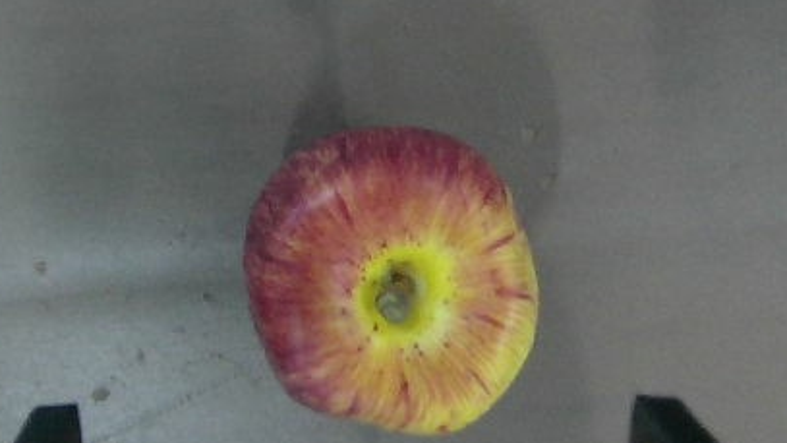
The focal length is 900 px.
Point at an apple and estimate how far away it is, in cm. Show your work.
Position in the image: (389, 264)
Edges: (377, 128), (404, 430)
Size in pixels = √((404 - 377)² + (430 - 128)²) = 303 px
Physical size ≈ 6.4 cm
Depth = focal length · physical size / size in pixels = 900 · 6.4 / 303 = 19.0 cm
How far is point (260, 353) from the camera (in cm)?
25.1
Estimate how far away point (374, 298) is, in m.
0.189
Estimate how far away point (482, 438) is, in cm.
25.2
